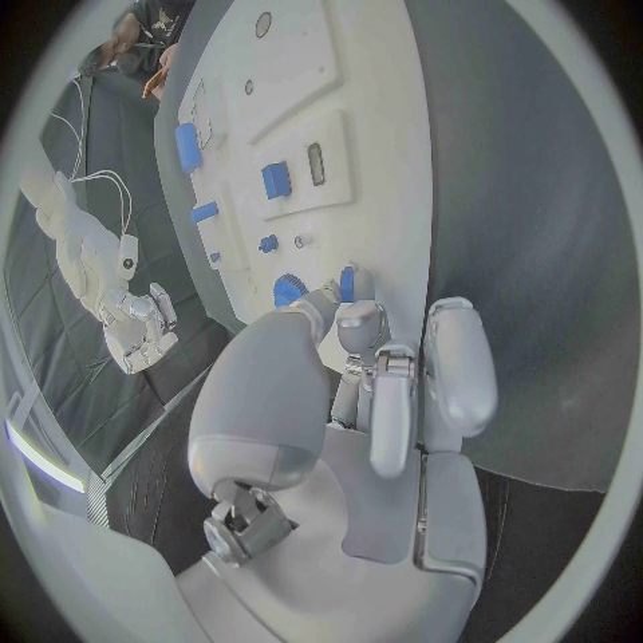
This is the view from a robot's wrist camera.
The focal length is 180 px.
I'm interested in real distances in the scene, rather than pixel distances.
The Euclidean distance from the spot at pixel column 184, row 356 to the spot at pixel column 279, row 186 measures 138.2 centimeters.
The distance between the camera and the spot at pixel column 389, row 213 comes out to 10.9 centimeters.
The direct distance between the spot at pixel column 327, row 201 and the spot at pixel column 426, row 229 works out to 7.2 centimeters.
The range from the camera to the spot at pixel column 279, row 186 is 12.8 centimeters.
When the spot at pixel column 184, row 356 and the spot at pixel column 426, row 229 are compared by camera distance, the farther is the spot at pixel column 184, row 356.
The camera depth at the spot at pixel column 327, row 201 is 12.3 centimeters.
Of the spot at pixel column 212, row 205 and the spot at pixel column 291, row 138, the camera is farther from the spot at pixel column 212, row 205.
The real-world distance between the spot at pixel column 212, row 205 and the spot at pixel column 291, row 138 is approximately 16.1 centimeters.
